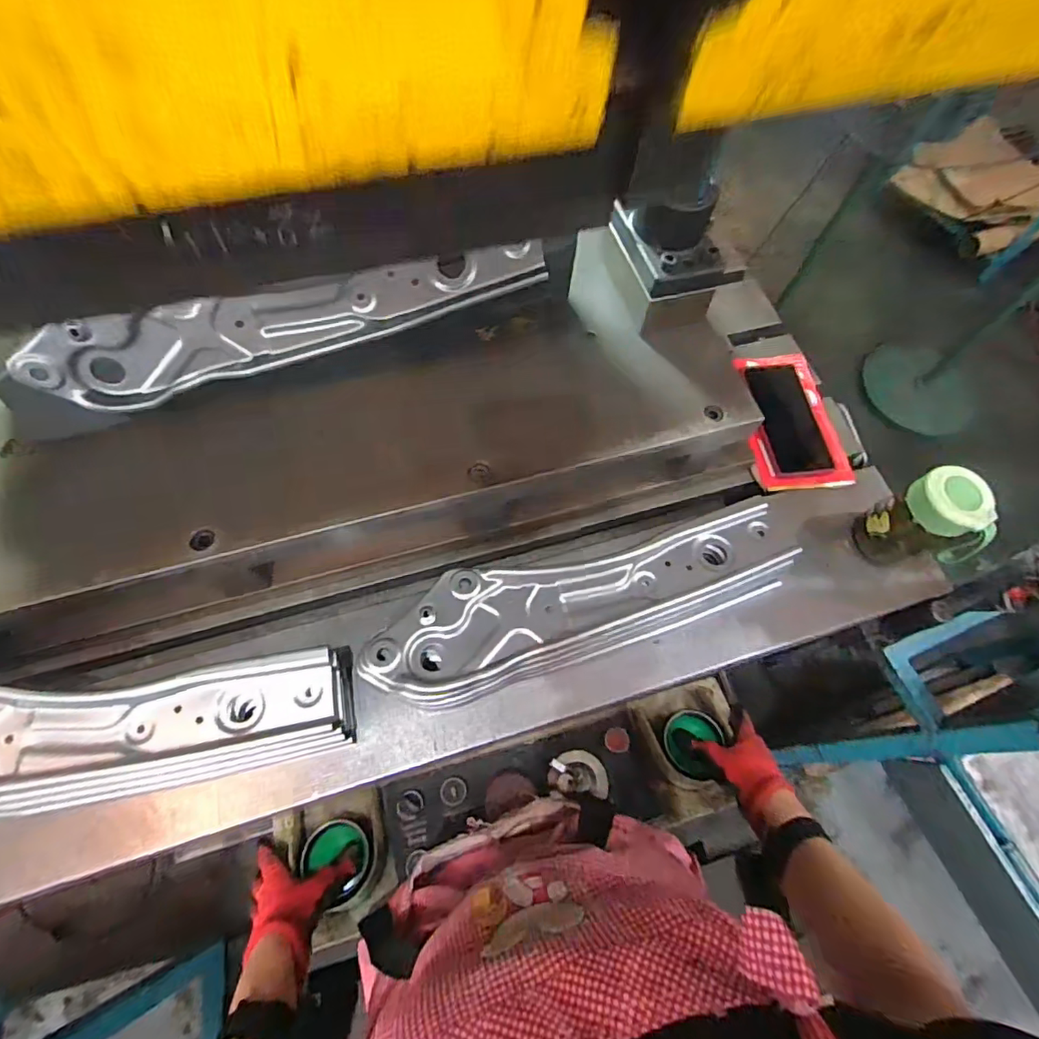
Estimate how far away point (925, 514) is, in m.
0.54
